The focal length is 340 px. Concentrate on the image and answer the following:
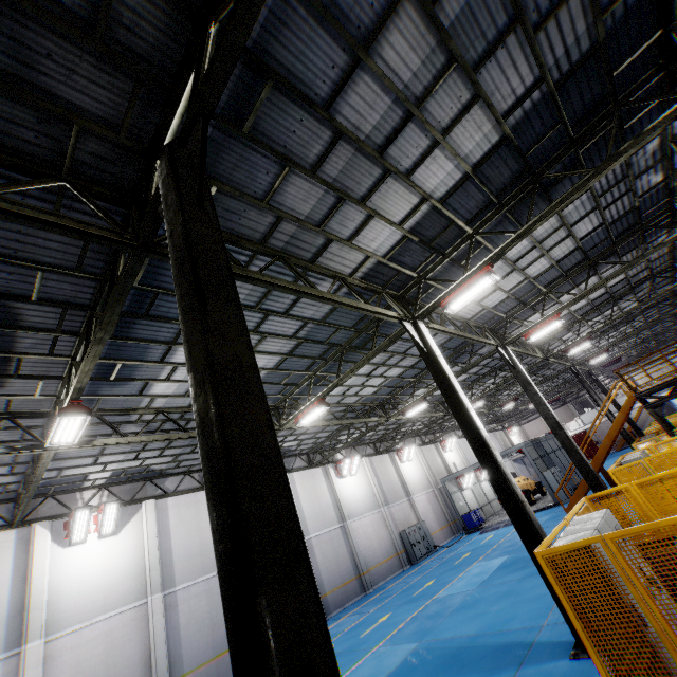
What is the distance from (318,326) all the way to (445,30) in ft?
24.7

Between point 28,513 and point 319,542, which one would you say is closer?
point 28,513

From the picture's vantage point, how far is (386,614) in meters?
14.9

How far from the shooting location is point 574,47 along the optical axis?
20.0ft

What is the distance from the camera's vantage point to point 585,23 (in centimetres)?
581

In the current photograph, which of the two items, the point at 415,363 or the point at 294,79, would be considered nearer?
the point at 294,79

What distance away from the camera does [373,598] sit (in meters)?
19.0

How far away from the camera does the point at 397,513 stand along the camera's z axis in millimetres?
26500

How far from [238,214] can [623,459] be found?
15455 mm

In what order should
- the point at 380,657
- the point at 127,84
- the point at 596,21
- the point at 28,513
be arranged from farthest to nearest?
the point at 28,513, the point at 380,657, the point at 596,21, the point at 127,84

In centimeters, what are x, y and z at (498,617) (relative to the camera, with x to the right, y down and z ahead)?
(465, 809, 983)

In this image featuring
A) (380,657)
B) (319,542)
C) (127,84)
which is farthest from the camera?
(319,542)

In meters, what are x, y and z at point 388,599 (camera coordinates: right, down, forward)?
(2.57, 13.36, 17.34)

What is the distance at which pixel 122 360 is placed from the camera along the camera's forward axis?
8.83 metres

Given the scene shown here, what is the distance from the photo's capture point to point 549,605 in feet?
30.3

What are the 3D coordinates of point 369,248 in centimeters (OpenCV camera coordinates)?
(80, -230, 862)

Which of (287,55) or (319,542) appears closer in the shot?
(287,55)

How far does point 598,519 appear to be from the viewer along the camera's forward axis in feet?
19.0

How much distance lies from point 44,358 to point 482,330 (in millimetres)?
15381

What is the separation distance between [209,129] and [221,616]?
19437mm

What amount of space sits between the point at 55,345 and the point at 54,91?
543 cm

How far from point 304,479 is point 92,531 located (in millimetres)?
11770

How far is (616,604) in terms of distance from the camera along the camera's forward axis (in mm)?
4598
